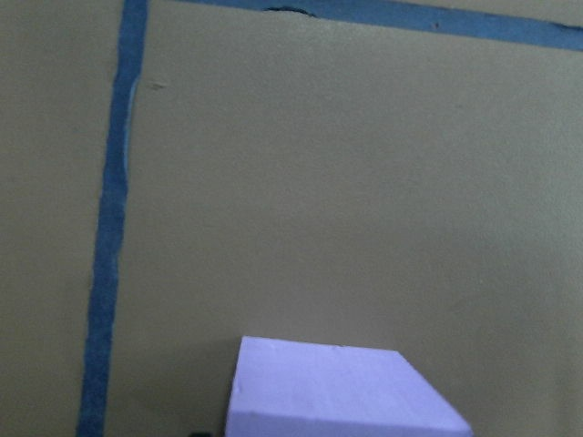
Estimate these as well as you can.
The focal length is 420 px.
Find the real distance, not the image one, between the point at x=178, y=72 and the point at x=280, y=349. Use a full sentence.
The distance separating the point at x=178, y=72 and the point at x=280, y=349 is roughly 10.9 centimeters.
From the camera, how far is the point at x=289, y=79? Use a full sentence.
The camera depth at the point at x=289, y=79 is 16.1 centimeters.
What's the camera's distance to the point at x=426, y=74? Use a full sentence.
The point at x=426, y=74 appears at a camera distance of 16.4 centimeters.
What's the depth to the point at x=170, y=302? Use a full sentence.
The point at x=170, y=302 lies at roughly 15.9 centimeters from the camera.
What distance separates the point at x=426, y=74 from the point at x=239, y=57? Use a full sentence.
distance from the point at x=426, y=74 to the point at x=239, y=57 is roughly 7.3 centimeters
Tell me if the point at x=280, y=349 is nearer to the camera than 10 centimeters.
No
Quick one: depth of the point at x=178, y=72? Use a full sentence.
The image puts the point at x=178, y=72 at a depth of 15.8 centimeters.
